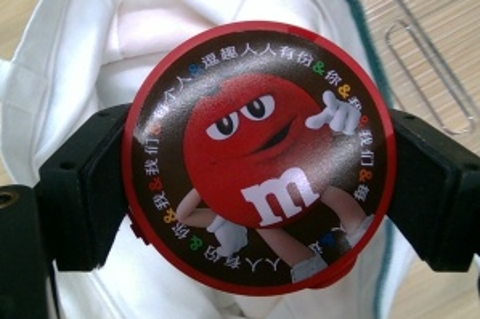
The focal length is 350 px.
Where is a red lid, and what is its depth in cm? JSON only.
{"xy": [259, 138], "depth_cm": 7.5}
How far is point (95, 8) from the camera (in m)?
0.254
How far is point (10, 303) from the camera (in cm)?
4.5
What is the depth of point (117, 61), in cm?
29.0
